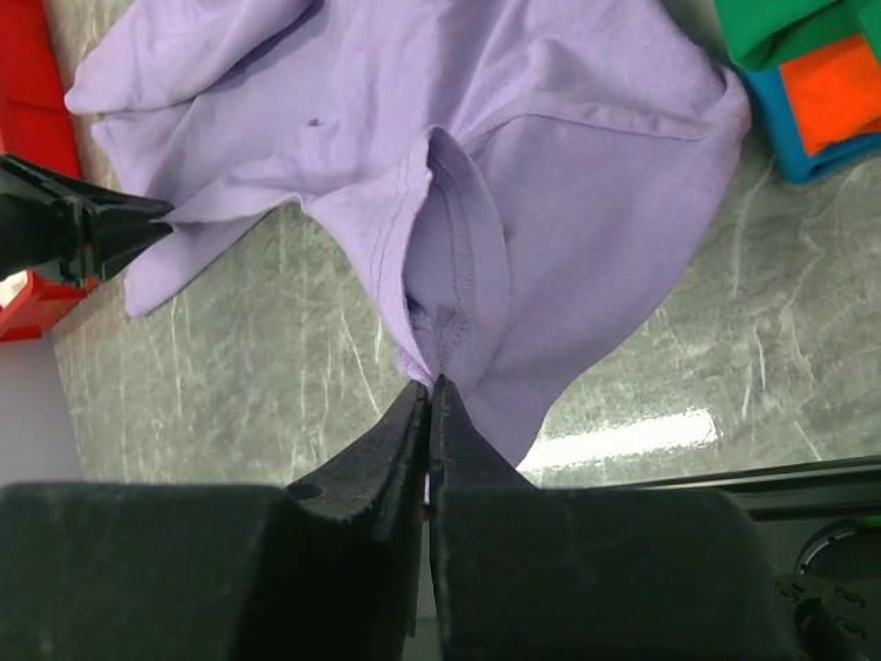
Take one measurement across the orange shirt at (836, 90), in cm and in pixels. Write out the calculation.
Physical size ≈ 3.2 cm
Edges: (821, 49), (853, 137)
Apparent size = √((853 − 821)² + (137 − 49)²) = 94 px
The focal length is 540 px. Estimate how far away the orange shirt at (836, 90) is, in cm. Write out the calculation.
Depth = focal length × physical size ÷ apparent size = 540 × 3.2 ÷ 94 = 18.4 cm
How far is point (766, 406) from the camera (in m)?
0.24
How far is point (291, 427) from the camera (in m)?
0.44
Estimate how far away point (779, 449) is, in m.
0.24
